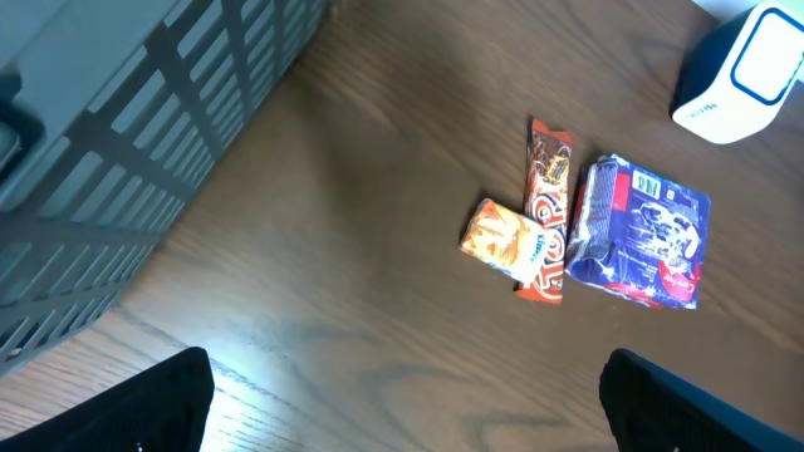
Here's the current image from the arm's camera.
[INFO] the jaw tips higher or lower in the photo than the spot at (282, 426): Higher.
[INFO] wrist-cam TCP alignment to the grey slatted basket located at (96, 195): 5.1 inches left; 0.4 inches up.
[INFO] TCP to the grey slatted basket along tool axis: 3.5 inches.
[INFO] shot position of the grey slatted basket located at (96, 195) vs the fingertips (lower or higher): Higher.
